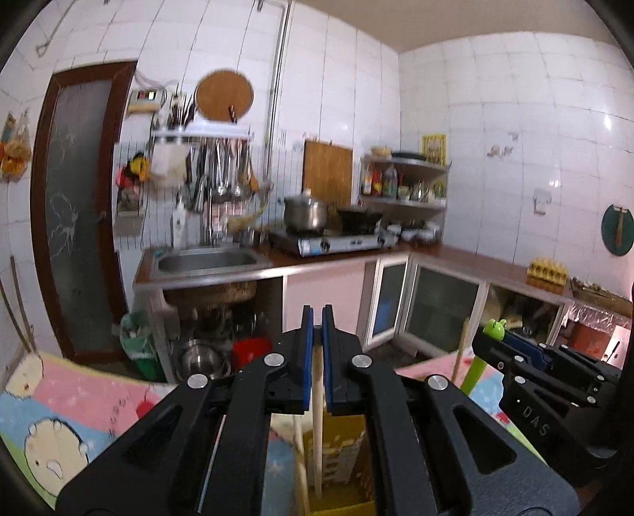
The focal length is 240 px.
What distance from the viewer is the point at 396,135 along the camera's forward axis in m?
2.056

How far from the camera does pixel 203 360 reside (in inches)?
39.76

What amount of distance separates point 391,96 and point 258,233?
182.8cm

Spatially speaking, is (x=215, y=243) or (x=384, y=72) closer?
(x=215, y=243)

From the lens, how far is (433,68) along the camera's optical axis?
162.0 cm

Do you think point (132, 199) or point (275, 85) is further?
point (275, 85)

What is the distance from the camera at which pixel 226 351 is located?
111.6cm

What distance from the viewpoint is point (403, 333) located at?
1.595 meters

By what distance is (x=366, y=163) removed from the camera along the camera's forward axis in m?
1.887

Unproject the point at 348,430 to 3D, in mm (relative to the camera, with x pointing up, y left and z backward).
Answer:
(-147, -26, -163)

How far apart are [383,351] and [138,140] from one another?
2.036m

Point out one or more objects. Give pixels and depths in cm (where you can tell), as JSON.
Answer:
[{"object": "frog fork", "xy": [476, 369]}, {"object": "pale wooden chopstick", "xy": [317, 417]}, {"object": "colourful cartoon cloth", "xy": [60, 413]}, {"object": "yellow slotted utensil basket", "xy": [341, 445], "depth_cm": 16.6}, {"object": "sink counter", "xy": [206, 262], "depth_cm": 100.8}, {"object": "brown door", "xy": [75, 206]}]

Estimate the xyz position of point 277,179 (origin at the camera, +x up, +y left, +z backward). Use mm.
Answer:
(468, 251, -1502)

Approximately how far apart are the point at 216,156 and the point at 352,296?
109.3cm

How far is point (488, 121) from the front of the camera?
53.47 inches

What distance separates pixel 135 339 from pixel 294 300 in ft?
2.668

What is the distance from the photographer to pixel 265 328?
123.7 centimetres

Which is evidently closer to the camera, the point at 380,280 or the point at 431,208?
the point at 380,280
